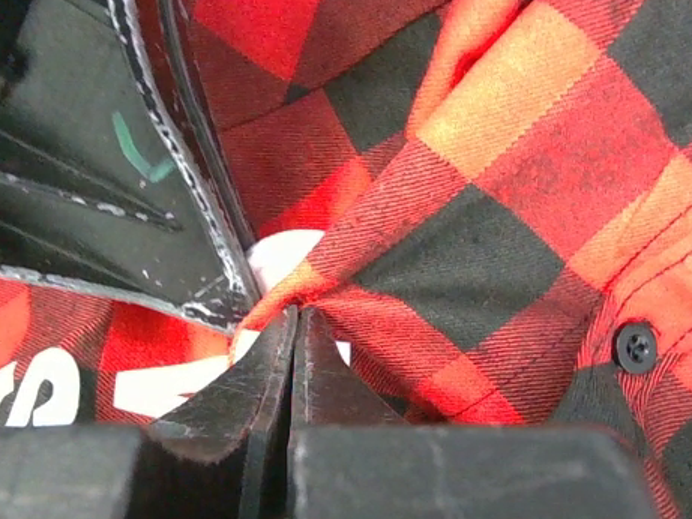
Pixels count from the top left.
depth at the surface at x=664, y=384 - 5.9 inches.
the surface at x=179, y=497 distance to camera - 1.6 inches.
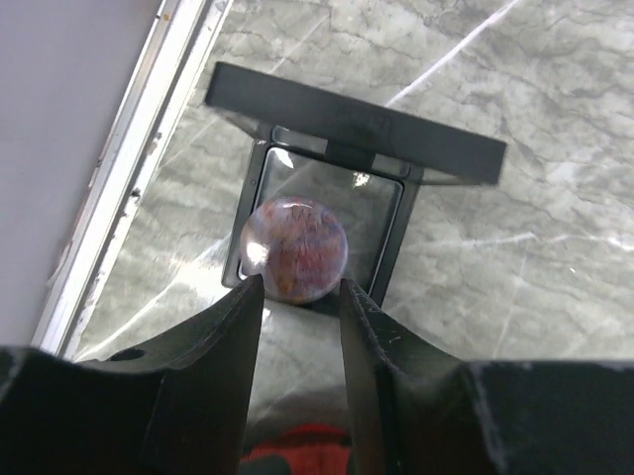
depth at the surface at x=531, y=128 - 6.3 inches.
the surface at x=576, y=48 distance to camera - 6.1 inches.
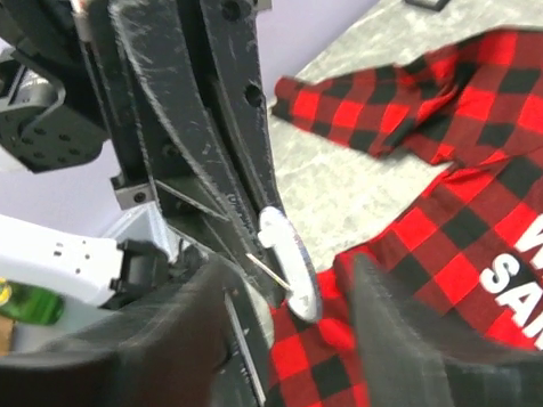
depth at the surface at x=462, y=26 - 22.2 inches.
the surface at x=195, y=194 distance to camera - 7.7 inches.
